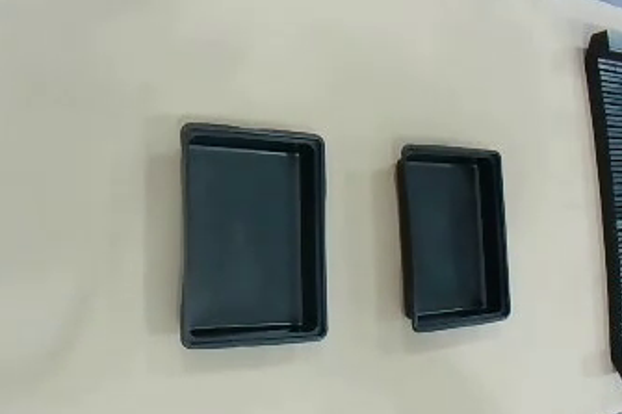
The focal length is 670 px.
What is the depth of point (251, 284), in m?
0.607
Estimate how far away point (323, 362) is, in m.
0.645
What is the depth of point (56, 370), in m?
0.522
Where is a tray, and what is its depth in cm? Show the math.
Location: (253, 184)
Edge pixels: (253, 130), (253, 344)
Size in pixels = 344 - 130 = 214 px
Real size ≈ 18.8 cm
Depth = focal length × real size / size in pixels = 670 × 18.8 / 214 = 58.9 cm
